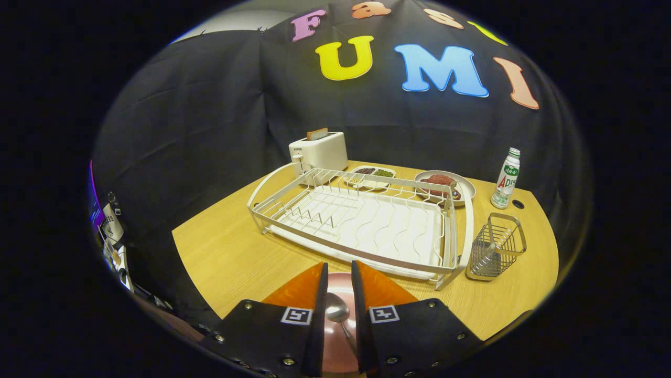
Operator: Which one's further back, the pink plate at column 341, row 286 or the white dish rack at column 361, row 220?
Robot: Comparing the white dish rack at column 361, row 220 and the pink plate at column 341, row 286, the more distant object is the white dish rack.
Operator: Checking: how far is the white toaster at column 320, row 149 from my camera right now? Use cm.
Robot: Measured from the camera, the white toaster at column 320, row 149 is 52.0 cm away.
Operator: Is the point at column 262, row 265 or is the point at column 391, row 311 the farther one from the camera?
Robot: From the camera's viewpoint, the farther of the point at column 262, row 265 and the point at column 391, row 311 is the point at column 262, row 265.
